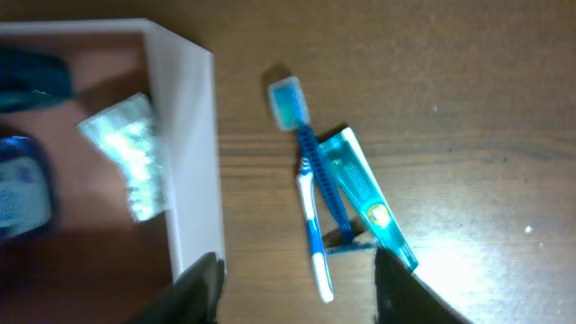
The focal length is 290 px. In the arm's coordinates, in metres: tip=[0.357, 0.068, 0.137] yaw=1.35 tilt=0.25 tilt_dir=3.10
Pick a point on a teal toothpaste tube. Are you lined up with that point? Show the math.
Teal toothpaste tube: pixel (340, 148)
Spot straight below the gripper: (294, 169)
Error right in the picture ≈ 0.036 m
Error up in the picture ≈ 0.019 m
Picture right, in the arm's axes = (cos(yaw), sin(yaw)) = (cos(1.35), sin(1.35)) = (0.219, 0.976)
Picture up, in the arm's axes = (-sin(yaw), cos(yaw)) = (-0.976, 0.219)
Move = error right × picture right + error up × picture up = 0.036 × (0.219, 0.976) + 0.019 × (-0.976, 0.219) = (-0.011, 0.039) m
Goal = tip + move = (0.357, 0.068) + (-0.011, 0.039) = (0.346, 0.107) m
Distance to move = √((-0.011)² + 0.039²) = 0.041 m
Lined up (within 0.02 m)? 0.041 ≥ 0.02, so no
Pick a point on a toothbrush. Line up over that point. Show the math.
Toothbrush: pixel (304, 176)
Spot straight below the gripper: (294, 169)
Error right in the picture ≈ 0.008 m
Error up in the picture ≈ -0.004 m
Picture right, in the arm's axes = (cos(yaw), sin(yaw)) = (cos(1.35), sin(1.35)) = (0.219, 0.976)
Picture up, in the arm's axes = (-sin(yaw), cos(yaw)) = (-0.976, 0.219)
Move = error right × picture right + error up × picture up = 0.008 × (0.219, 0.976) + (-0.004) × (-0.976, 0.219) = (0.006, 0.007) m
Goal = tip + move = (0.357, 0.068) + (0.006, 0.007) = (0.363, 0.075) m
Distance to move = √(0.006² + 0.007²) = 0.009 m
Lined up already (within 0.02 m)? 0.009 < 0.02, so yes
